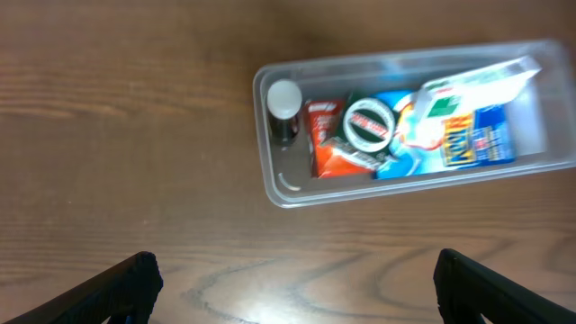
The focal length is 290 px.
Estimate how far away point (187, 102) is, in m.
0.356
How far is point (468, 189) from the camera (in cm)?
37.4
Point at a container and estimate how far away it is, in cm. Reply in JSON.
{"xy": [541, 113], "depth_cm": 31.6}
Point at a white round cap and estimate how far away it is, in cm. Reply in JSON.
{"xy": [284, 94], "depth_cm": 24.7}
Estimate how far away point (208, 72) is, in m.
0.362
